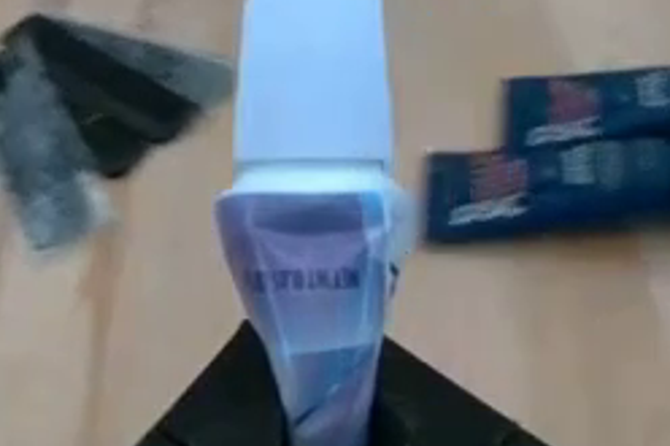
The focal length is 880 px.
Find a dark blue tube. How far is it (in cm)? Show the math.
Pixel: (609, 185)
Edges: (576, 146), (582, 227)
Size in pixels = sqrt((582 - 576)**2 + (227 - 146)**2) = 81 px
True size ~ 2.9 cm
Distance from the camera = focal length * true size / size in pixels = 880 * 2.9 / 81 = 31.5 cm
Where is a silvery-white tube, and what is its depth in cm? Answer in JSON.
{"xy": [314, 228], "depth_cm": 8.4}
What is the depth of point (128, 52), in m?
0.418
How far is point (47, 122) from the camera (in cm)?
38.7
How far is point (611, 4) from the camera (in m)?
0.385
